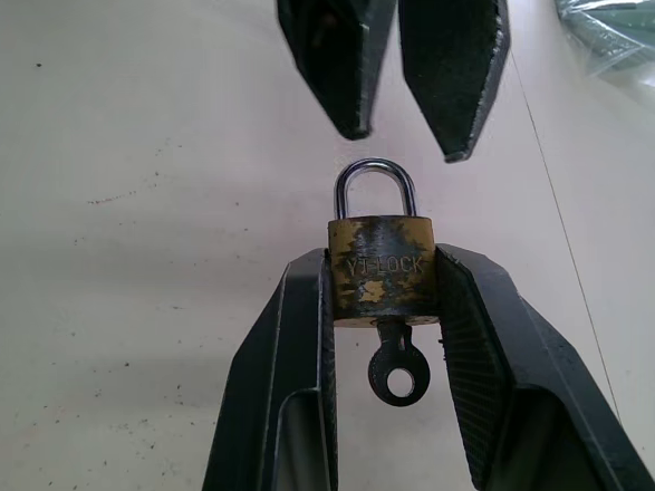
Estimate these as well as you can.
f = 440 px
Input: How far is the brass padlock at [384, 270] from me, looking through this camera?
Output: about 3.6 inches
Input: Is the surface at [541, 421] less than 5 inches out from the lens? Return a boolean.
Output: true
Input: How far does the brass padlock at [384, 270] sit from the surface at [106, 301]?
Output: about 3.3 inches
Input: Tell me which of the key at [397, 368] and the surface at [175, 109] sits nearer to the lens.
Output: the key at [397, 368]
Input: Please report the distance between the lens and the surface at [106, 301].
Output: about 5.0 inches
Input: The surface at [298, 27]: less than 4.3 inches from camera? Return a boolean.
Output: true
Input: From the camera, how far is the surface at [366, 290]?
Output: about 3.6 inches
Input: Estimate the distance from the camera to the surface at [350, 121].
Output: about 3.5 inches
